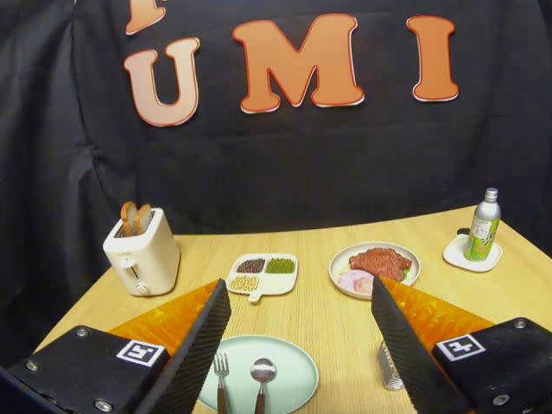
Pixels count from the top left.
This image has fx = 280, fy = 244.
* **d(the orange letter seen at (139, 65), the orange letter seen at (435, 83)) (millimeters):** 996
